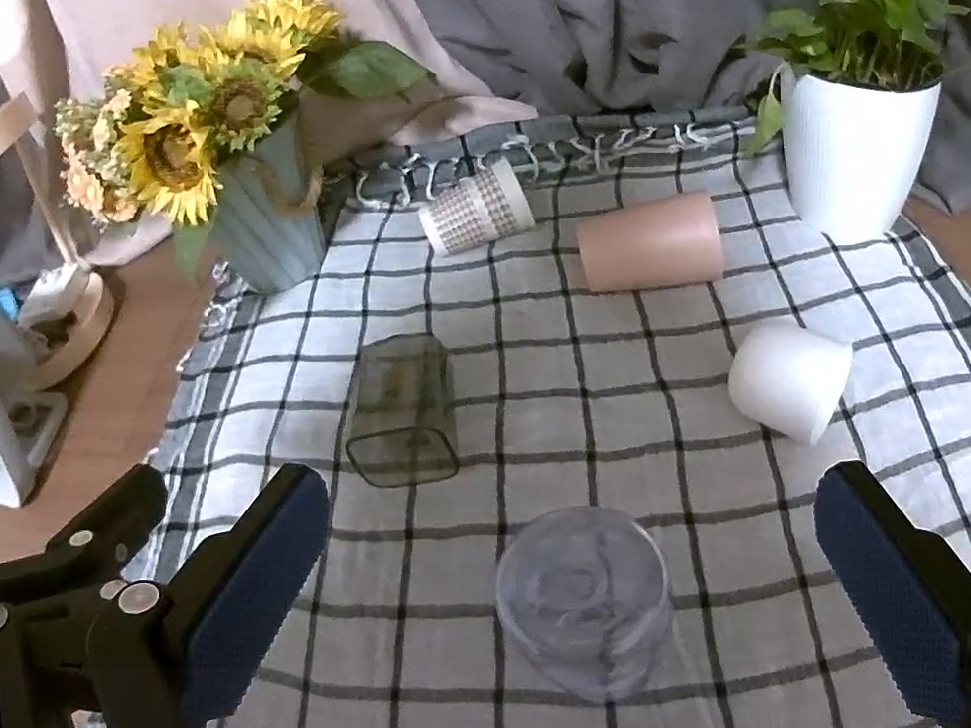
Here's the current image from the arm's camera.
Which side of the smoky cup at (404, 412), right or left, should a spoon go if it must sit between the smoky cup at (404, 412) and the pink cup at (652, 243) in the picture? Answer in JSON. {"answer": "right"}
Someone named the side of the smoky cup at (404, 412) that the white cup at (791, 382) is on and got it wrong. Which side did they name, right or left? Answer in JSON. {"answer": "left"}
